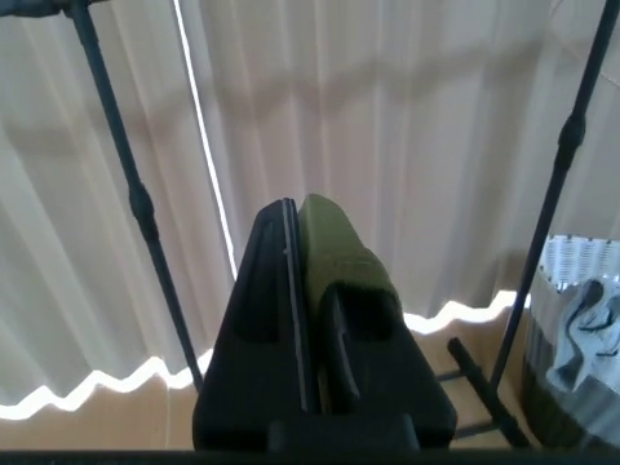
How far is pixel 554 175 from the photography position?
0.784m

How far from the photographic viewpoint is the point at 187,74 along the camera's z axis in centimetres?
77.0

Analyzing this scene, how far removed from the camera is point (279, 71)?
2.697 feet

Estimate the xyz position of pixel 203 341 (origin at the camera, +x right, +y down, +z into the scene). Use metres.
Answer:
(-0.332, 0.337, 1.278)

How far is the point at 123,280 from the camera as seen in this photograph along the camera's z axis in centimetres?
105.6

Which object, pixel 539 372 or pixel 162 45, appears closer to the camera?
pixel 162 45

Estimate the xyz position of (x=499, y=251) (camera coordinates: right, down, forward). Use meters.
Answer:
(0.544, 0.054, 1.286)

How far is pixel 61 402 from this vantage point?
4.145 feet

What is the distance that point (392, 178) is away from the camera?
3.426 feet

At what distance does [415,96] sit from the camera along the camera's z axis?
946 mm

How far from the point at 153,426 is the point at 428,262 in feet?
3.070

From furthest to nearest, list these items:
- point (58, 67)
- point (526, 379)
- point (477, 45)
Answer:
1. point (526, 379)
2. point (477, 45)
3. point (58, 67)

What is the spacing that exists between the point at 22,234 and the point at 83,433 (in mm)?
659

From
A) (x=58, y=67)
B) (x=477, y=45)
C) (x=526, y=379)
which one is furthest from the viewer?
(x=526, y=379)

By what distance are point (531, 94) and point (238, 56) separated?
2.182 ft

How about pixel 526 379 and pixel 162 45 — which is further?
pixel 526 379

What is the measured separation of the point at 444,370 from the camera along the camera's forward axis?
1.296m

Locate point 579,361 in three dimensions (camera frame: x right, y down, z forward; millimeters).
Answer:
(476, 229, 800)

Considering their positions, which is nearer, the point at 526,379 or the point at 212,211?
the point at 212,211

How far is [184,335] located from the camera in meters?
0.802

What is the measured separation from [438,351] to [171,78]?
1.092 m

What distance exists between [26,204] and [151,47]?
1.461 ft

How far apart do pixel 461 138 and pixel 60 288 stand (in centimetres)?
105.5
